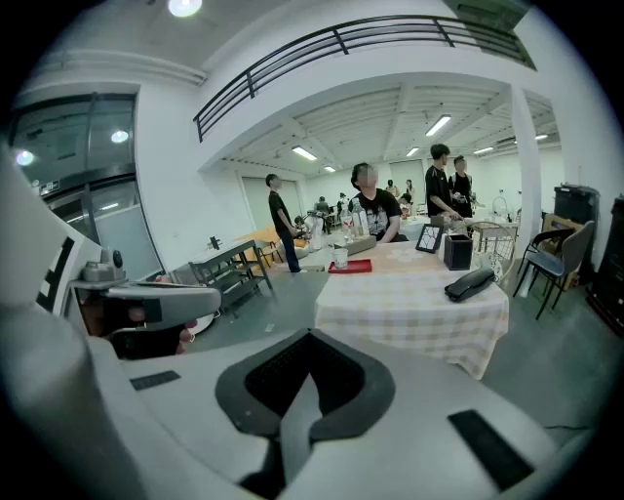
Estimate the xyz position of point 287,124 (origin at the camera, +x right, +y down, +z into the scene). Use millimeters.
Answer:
(-422, -2201, 1996)

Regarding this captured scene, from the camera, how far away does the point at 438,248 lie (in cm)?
60.2

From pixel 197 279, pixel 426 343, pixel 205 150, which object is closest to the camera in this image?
pixel 426 343

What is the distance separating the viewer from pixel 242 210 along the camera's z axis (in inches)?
133.02

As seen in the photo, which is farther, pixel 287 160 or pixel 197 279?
pixel 287 160

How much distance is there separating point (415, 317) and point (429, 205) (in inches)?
72.23

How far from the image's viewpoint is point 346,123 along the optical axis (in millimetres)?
2458

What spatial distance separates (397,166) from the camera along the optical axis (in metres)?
4.729

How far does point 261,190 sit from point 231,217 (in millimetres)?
1404

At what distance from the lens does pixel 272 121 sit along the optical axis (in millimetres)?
1666

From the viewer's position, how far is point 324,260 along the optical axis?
330.7 cm

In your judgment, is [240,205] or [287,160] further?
[287,160]

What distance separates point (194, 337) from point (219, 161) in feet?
11.419

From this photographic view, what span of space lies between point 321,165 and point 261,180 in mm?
2318

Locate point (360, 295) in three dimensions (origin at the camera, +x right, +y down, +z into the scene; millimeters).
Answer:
(161, 136, 472)

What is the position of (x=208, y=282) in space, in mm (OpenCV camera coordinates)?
(-1239, 331, 1532)

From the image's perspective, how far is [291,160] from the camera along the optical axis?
409.2 centimetres

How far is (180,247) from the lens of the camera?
2.110m

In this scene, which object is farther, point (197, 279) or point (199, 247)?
point (199, 247)

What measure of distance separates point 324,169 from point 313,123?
9.780 ft

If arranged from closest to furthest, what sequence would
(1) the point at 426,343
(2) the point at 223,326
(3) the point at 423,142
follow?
(1) the point at 426,343 < (2) the point at 223,326 < (3) the point at 423,142

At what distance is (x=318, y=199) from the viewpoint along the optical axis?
5.441 meters

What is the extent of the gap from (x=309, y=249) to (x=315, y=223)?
2.464ft
